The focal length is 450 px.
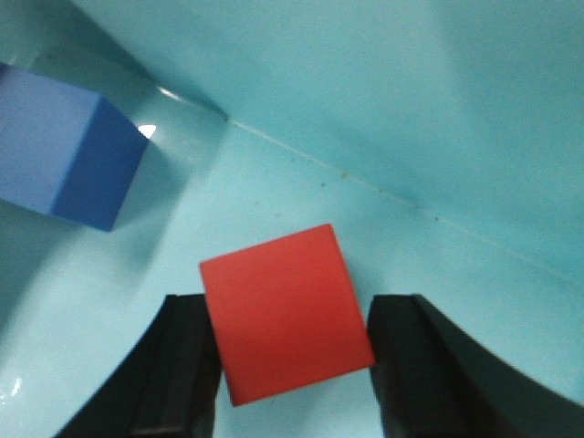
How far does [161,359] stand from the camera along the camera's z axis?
0.289 feet

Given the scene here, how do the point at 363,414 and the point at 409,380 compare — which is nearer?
the point at 409,380

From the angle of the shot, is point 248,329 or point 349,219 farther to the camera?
point 349,219

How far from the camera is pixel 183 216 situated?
0.550 feet

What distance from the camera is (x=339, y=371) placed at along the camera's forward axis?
10.3cm

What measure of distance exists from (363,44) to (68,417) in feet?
0.497

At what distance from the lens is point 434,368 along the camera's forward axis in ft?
0.285

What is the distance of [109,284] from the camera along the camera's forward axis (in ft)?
0.536

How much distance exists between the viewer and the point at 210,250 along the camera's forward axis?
0.540 ft

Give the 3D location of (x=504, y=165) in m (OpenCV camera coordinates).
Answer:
(0.054, -0.010, 0.114)

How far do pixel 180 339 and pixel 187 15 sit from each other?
8.2cm

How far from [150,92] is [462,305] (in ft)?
0.465

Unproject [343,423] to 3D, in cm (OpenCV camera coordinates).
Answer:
(1.8, 7.5, 15.4)

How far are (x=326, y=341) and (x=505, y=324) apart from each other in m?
0.086

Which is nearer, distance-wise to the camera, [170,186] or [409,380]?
[409,380]

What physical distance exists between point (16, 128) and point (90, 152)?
0.021 m

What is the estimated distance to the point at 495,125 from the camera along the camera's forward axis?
100 millimetres

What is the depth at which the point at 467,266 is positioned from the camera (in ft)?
0.529

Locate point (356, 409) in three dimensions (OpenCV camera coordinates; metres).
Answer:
(0.022, 0.070, 0.155)

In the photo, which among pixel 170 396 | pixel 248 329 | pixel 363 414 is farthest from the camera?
pixel 363 414

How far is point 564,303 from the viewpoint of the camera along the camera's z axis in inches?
6.19

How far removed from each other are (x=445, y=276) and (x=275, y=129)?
0.081m

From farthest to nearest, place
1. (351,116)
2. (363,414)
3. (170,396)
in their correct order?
(363,414)
(351,116)
(170,396)
